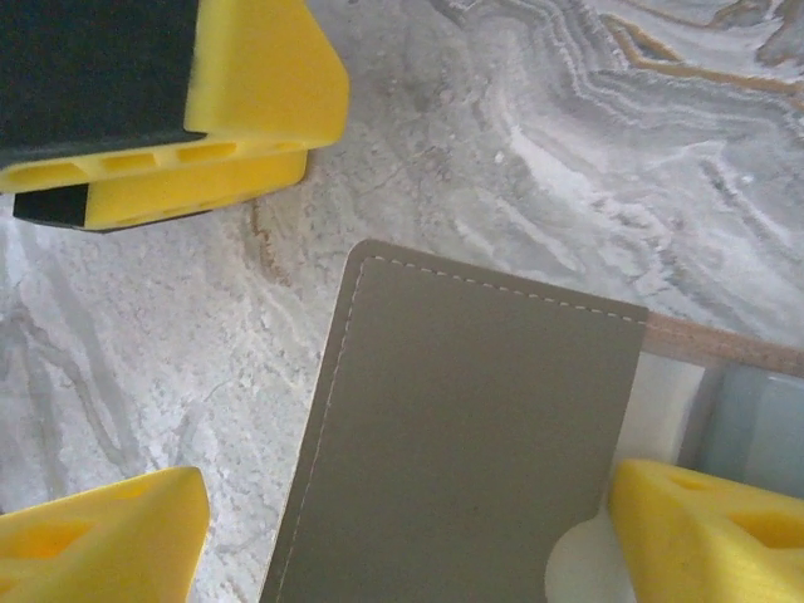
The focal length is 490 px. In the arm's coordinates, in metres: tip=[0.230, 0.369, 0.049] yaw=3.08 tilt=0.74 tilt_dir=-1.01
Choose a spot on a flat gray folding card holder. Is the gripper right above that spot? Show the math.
Flat gray folding card holder: pixel (465, 440)
Where the gripper would land: (409, 487)
Offset right in the image ≈ 0.010 m
Offset up in the image ≈ 0.010 m
Image right, in the arm's axes = (cos(yaw), sin(yaw)) = (cos(3.08), sin(3.08)) = (-0.998, 0.062)
Image up, in the arm's axes = (-sin(yaw), cos(yaw)) = (-0.062, -0.998)
Move = offset right * image right + offset up * image up = 0.010 * (-0.998, 0.062) + 0.010 * (-0.062, -0.998) = (-0.011, -0.009) m
New position = tip + move = (0.230, 0.369) + (-0.011, -0.009) = (0.219, 0.360) m
Distance to move = sqrt((-0.011)^2 + (-0.009)^2) = 0.014 m
Lined up (within 0.02 m)? 0.014 < 0.02, so yes
